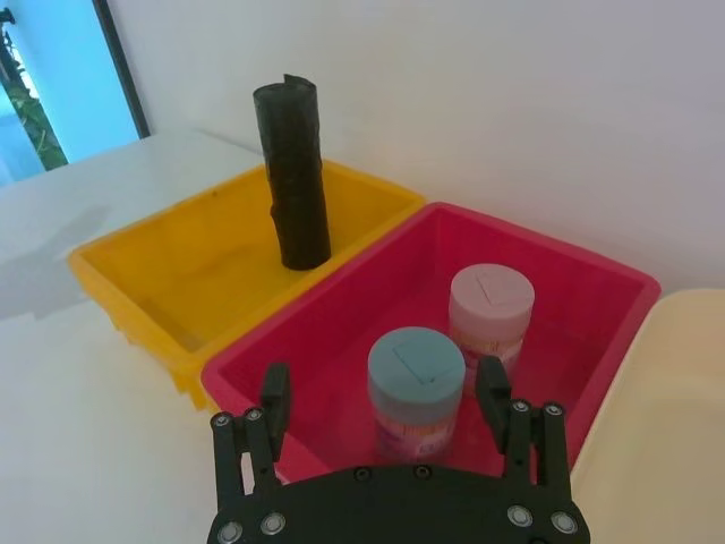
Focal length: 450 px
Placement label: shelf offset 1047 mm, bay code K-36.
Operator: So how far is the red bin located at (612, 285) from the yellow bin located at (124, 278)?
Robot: 37.1 centimetres
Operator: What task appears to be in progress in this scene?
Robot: The gripper appears to be picking up or placing items while sorting them into coloured bins.
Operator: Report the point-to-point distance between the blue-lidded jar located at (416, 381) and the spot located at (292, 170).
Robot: 20.3 centimetres
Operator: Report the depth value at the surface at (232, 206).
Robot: 41.5 centimetres
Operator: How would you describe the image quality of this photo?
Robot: The image is somewhat soft and hazy, although the main objects remain easy to distinguish.
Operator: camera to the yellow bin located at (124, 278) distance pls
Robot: 36.7 centimetres
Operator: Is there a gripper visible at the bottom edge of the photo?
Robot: Yes, there is.
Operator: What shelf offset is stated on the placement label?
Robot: The stated shelf offset is 1047 mm.
